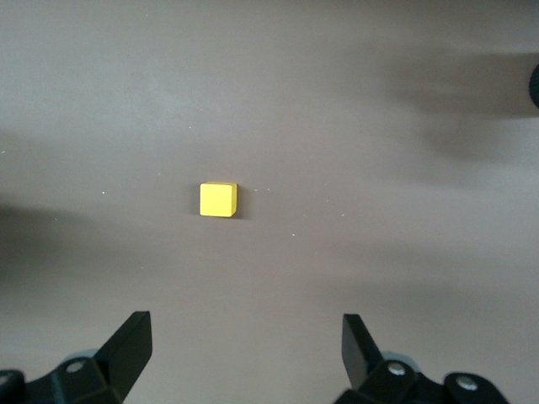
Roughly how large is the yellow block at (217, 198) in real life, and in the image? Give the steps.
Real span ≈ 5.4 cm
Endpoints: (201, 198), (236, 200)
Apparent span = √((236 - 201)² + (200 - 198)²) = 35 px
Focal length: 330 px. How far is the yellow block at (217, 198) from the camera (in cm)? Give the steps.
Depth = focal length × real span / apparent span = 330 × 5.4 / 35 = 50.9 cm
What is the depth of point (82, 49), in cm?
52.9
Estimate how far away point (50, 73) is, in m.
0.537
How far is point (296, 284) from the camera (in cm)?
56.7
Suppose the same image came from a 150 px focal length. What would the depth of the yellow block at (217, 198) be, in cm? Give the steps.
Depth = focal length × real span / apparent span = 150 × 5.4 / 35 = 23.1 cm
